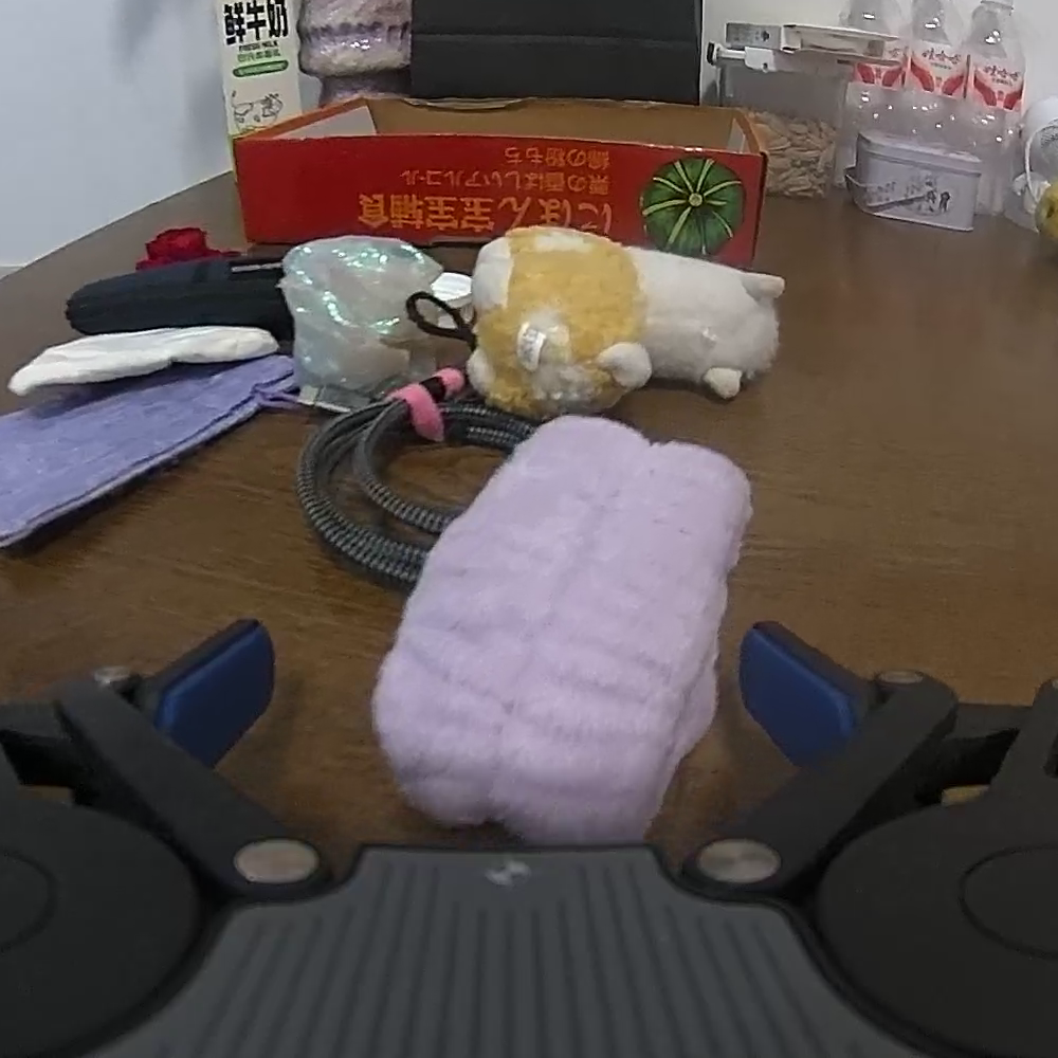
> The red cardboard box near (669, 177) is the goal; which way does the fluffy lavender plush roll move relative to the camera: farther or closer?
farther
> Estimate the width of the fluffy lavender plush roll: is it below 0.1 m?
yes
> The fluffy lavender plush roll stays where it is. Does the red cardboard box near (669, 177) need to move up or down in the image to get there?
down
